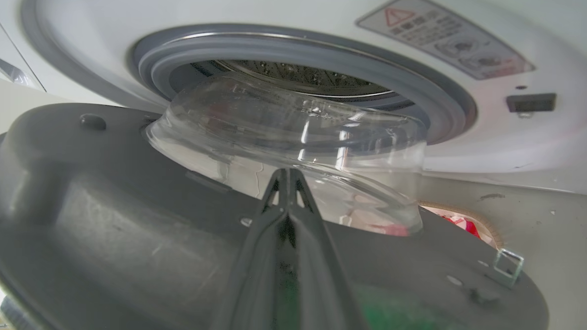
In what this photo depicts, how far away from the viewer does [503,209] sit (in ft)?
1.727

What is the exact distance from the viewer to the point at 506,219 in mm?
520

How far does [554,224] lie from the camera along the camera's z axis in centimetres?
46.8

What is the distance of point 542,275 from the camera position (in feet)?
1.532

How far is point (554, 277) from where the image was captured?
1.485 feet

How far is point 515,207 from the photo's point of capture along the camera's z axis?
51.3 centimetres

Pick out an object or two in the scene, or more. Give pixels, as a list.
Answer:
- washing machine door [90, 208]

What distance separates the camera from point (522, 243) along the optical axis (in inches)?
19.54
